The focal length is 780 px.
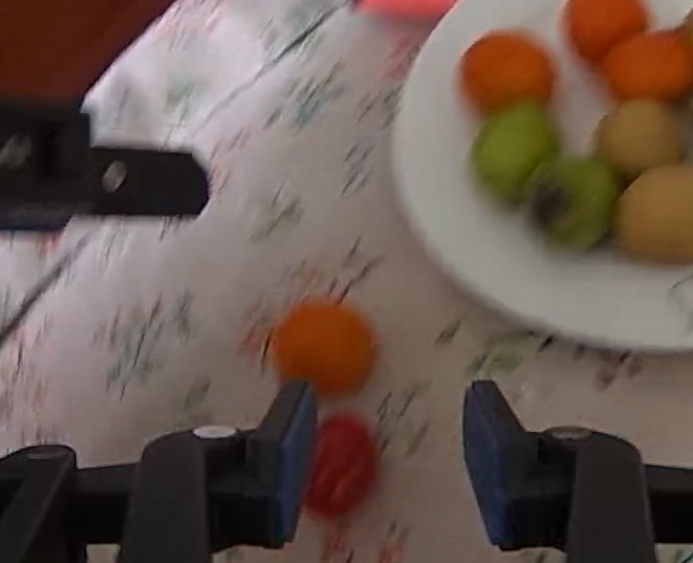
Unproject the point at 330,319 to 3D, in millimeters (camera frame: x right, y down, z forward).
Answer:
(-5, 11, 232)

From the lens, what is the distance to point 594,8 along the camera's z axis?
24.3cm

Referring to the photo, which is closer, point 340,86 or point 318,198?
point 318,198

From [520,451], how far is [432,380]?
131 mm

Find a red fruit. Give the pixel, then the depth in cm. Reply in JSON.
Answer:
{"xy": [342, 461], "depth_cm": 21.3}

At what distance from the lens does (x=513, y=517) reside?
0.308 feet

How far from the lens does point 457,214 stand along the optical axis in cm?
24.6

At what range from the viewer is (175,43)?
382 mm

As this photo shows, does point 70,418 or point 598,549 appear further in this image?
point 70,418

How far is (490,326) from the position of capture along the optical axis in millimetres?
233

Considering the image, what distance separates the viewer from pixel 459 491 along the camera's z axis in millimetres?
205

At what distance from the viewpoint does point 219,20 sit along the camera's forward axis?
38.4 cm

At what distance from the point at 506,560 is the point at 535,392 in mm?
49

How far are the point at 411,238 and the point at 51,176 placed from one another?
0.504 ft

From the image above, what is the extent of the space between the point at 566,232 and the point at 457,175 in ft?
0.188

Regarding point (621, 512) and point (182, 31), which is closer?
point (621, 512)

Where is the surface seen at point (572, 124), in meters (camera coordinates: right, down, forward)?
(0.077, -0.053, 0.254)

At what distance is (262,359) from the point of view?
266 millimetres
